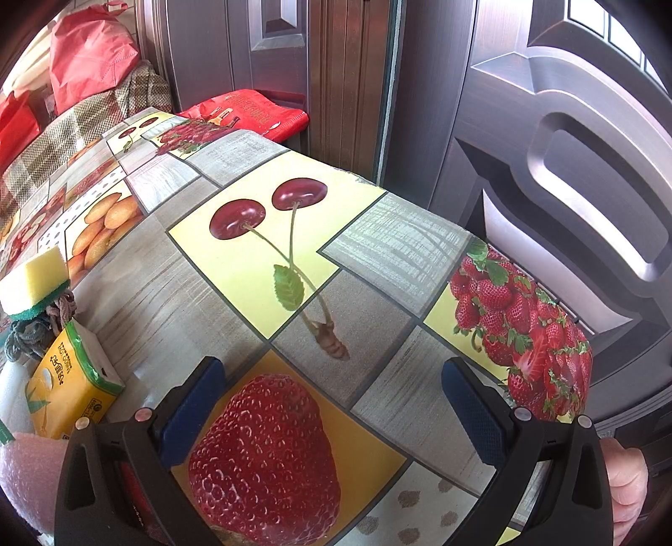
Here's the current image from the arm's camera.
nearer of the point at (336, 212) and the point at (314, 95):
the point at (336, 212)
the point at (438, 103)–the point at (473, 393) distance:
38 cm
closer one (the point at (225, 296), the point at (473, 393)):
the point at (473, 393)
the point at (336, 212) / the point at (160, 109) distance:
68 cm
